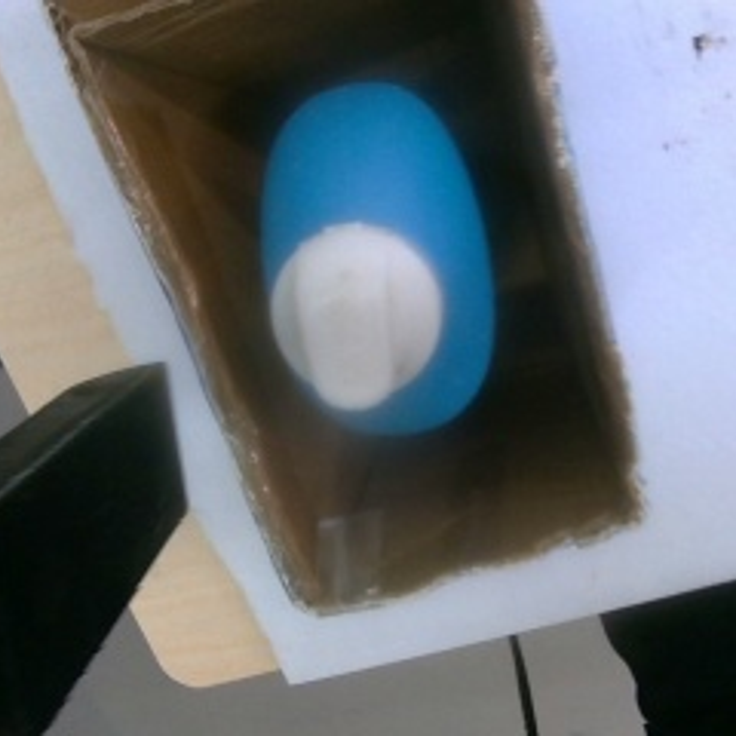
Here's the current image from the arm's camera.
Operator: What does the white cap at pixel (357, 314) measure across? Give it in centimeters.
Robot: Close to 3.2 centimeters.
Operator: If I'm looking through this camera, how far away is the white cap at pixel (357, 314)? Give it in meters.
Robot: Somewhere near 0.118 meters.
